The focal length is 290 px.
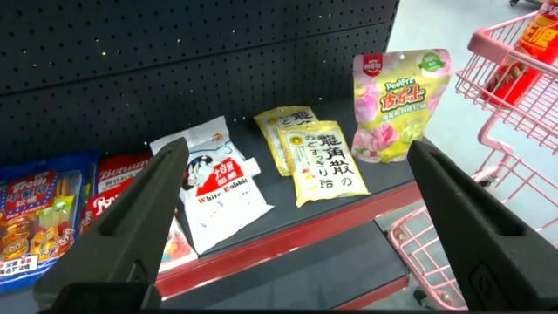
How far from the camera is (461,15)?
8.706 feet

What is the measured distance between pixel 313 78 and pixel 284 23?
0.144 m

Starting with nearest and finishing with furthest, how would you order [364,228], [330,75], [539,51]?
[539,51]
[330,75]
[364,228]

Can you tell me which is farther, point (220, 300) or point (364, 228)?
point (364, 228)

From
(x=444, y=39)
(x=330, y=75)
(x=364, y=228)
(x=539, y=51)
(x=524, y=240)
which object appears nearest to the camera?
(x=524, y=240)

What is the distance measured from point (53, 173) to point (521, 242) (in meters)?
0.625

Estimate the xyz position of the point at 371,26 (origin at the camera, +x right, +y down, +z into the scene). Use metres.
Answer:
(0.202, -0.284, 0.606)

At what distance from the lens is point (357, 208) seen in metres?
0.500

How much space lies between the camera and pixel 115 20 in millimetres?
431

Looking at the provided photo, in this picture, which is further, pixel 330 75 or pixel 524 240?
pixel 330 75

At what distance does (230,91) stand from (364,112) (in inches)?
10.46

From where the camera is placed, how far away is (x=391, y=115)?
503 mm

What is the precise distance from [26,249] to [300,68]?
1.814 feet

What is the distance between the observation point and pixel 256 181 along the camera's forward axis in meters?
0.524

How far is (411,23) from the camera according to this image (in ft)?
8.331

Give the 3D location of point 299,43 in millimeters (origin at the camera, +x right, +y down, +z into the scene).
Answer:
(46, -233, 570)

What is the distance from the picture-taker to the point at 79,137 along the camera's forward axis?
529mm

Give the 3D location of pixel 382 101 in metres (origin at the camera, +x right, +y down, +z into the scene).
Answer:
(0.180, -0.100, 0.488)

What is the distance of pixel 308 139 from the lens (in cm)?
56.6

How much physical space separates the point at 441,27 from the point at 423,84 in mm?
2540

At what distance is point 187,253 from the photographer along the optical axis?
42.6cm

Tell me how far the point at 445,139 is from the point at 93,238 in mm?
1655

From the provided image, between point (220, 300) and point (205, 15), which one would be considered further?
point (220, 300)
